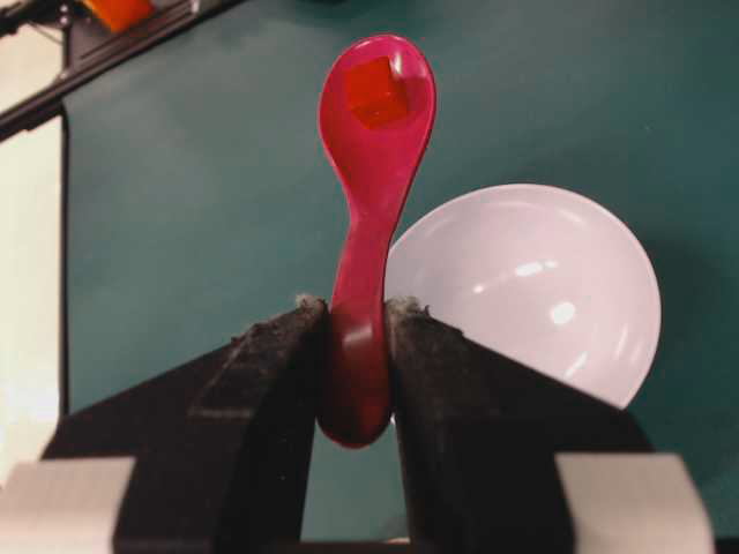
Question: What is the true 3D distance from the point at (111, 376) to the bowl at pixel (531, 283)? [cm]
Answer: ~31.0 centimeters

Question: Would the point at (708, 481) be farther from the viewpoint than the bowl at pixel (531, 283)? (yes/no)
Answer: No

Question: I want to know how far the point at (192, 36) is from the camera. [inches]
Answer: ~26.9 inches

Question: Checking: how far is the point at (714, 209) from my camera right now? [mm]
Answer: ~428 millimeters

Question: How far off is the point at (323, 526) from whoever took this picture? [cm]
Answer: ~43.3 centimeters

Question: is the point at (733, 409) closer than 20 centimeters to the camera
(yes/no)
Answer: No

